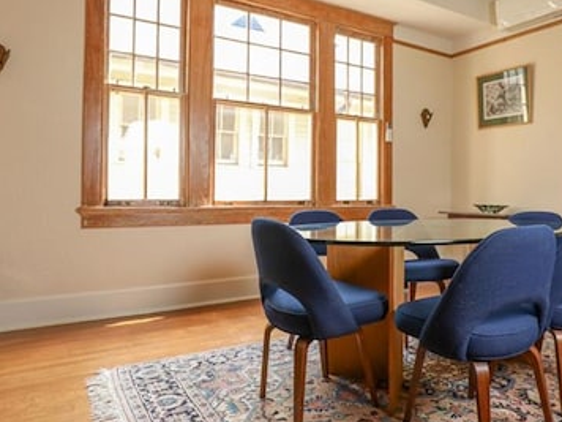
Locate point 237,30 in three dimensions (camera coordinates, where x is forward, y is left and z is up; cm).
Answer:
(421, 38, 167)

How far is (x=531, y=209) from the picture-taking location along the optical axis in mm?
4491

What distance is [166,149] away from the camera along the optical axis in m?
3.99

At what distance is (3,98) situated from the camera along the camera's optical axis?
11.3 ft

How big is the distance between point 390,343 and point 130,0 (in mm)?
3371

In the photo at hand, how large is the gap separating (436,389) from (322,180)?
2733 mm

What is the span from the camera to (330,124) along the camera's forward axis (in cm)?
462

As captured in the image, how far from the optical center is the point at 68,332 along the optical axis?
3.42 metres

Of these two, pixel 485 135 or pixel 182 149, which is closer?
pixel 182 149

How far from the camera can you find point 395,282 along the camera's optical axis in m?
2.00

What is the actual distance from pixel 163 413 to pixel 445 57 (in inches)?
196

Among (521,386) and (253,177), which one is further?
(253,177)

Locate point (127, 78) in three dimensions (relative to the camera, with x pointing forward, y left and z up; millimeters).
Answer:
(3851, 1210, 1086)

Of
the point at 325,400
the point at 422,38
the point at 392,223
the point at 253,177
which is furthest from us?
the point at 422,38

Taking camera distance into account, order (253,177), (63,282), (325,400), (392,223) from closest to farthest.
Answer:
(325,400), (392,223), (63,282), (253,177)

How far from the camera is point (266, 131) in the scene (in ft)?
14.3

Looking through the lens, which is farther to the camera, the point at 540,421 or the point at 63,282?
the point at 63,282

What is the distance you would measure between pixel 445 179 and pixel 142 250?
3.59 meters

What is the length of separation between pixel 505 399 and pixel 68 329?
2.89 metres

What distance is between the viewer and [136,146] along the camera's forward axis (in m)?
3.90

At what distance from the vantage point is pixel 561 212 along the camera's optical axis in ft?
13.7

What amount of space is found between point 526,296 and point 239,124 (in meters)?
3.19

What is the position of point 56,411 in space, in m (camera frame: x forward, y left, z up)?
(2.24, 0.96, -0.87)
